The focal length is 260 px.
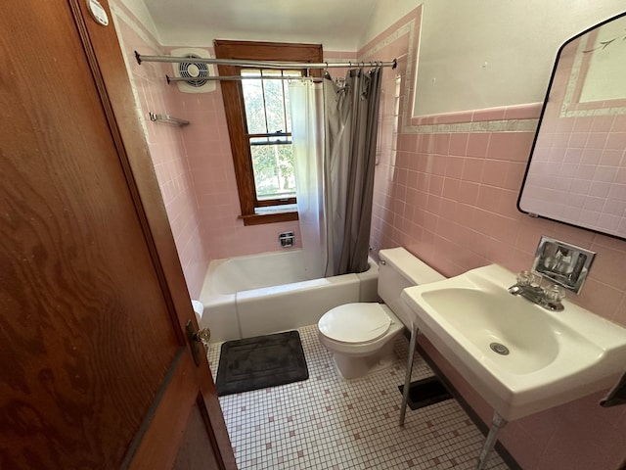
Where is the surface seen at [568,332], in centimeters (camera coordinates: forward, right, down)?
(82, 81, 31)

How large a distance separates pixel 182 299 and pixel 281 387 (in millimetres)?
1205

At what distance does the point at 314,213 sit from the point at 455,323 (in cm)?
130

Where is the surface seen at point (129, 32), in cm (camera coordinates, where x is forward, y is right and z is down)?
(138, -97, -107)

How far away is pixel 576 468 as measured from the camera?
3.14 feet

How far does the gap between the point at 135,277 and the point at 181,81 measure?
6.70ft

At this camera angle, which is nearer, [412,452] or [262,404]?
[412,452]

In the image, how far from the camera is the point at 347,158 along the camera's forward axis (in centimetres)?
186

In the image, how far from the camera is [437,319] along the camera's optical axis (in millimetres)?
901

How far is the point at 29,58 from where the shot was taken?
34cm

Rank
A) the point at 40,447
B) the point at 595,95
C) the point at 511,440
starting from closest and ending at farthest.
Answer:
the point at 40,447 < the point at 595,95 < the point at 511,440

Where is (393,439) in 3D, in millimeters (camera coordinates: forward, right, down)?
(1329, 412, 1041)

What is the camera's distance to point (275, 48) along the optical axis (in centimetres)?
206

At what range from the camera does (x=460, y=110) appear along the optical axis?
4.04 feet

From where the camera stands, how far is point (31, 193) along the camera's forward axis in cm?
33

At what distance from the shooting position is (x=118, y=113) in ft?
1.63

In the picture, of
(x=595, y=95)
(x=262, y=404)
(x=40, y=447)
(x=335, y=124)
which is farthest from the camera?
(x=335, y=124)

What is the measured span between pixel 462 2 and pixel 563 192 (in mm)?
941

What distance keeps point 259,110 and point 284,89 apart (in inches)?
10.6

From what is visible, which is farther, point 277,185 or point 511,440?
point 277,185

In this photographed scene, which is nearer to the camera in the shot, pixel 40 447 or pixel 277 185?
pixel 40 447

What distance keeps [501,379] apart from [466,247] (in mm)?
745

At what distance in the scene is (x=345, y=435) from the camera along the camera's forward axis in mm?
1353
